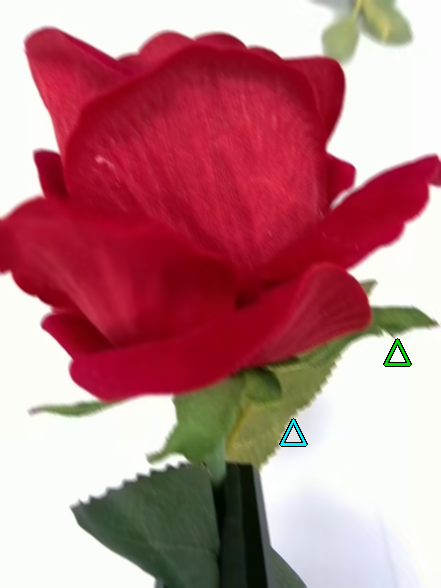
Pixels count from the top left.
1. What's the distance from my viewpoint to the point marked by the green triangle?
23.5 cm
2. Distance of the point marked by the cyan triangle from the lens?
21.8 cm
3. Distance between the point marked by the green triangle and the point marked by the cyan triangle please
8.7 cm
